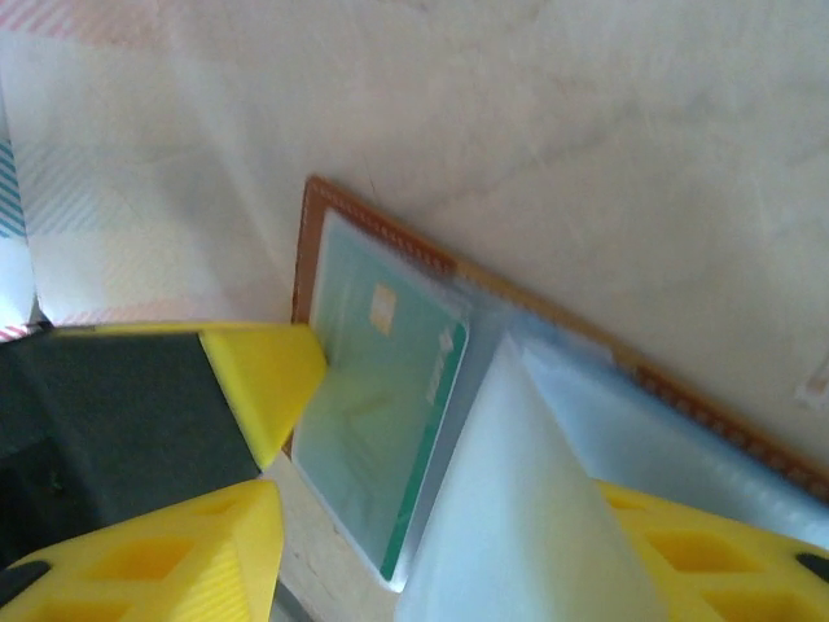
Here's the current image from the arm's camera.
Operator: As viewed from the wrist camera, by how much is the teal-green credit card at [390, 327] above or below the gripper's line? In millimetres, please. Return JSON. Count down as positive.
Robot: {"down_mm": -13}
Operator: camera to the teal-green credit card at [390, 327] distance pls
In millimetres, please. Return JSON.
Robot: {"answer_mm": 127}
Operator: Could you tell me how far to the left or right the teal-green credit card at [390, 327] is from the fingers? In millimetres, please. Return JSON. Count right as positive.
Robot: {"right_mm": -6}
